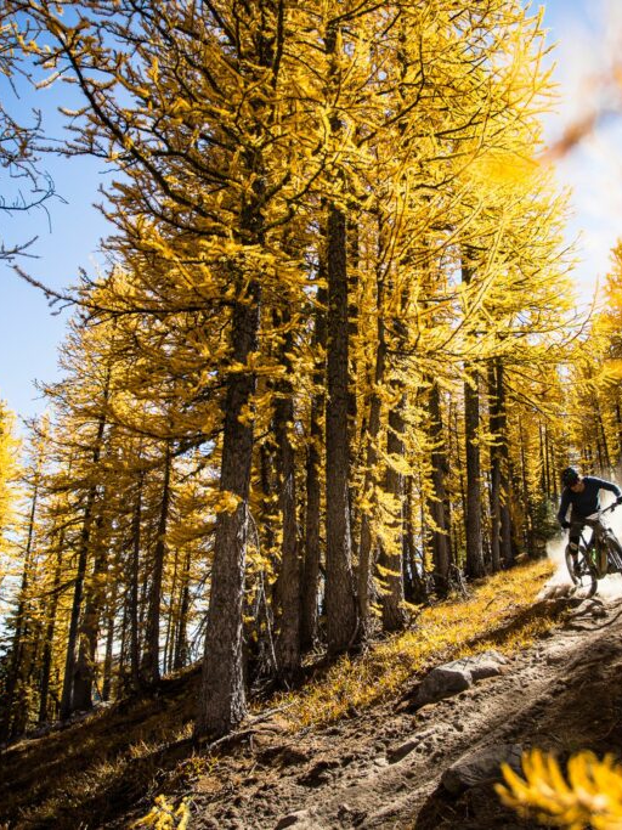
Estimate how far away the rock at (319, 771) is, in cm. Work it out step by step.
Opposite edges: (306, 786), (335, 760)
Physical size ≈ 35.5 cm
Size in the image = √((335 - 306)² + (786 - 760)²) = 39 px
Focal length ≈ 480 px
Depth = focal length × physical size / size in the image = 480 × 35.5 / 39 = 436.9 cm
